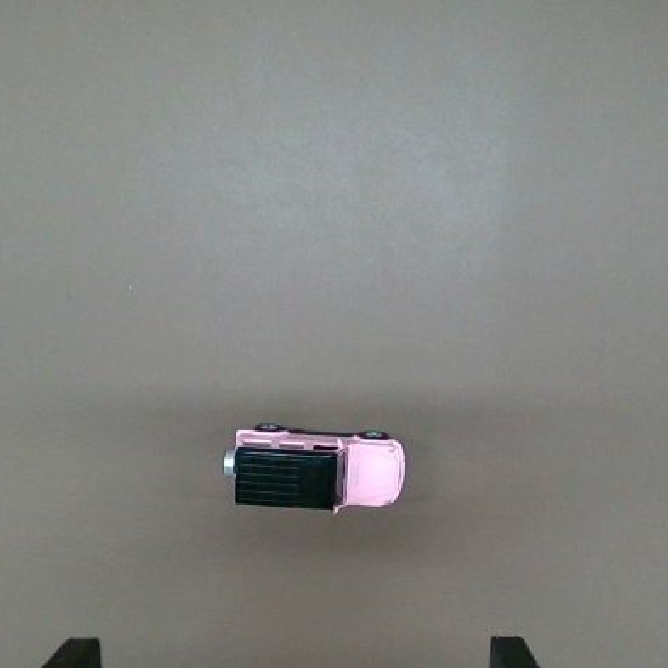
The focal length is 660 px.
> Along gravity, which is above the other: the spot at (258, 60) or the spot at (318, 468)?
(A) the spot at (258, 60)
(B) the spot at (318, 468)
(B) the spot at (318, 468)
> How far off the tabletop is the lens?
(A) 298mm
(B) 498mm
(B) 498mm
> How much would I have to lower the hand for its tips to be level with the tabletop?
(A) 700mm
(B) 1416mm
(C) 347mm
(C) 347mm
